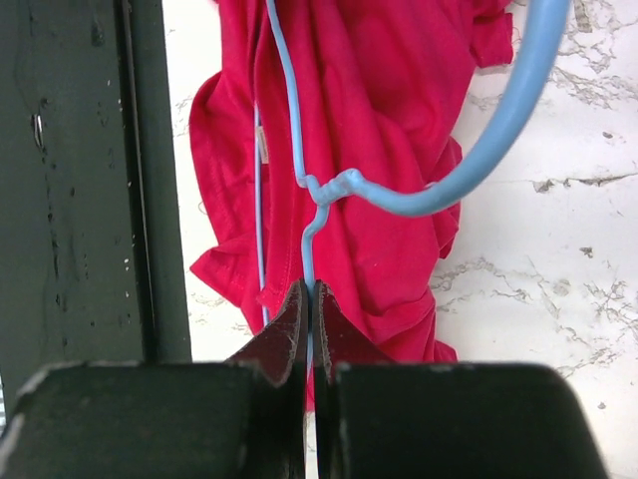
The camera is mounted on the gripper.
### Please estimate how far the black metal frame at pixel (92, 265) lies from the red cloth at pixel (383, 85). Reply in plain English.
Measured in 3D, the distance from the black metal frame at pixel (92, 265) to the red cloth at pixel (383, 85) is 9.7 in.

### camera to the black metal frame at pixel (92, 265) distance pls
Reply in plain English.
In camera coordinates, the black metal frame at pixel (92, 265) has a depth of 11.6 in.

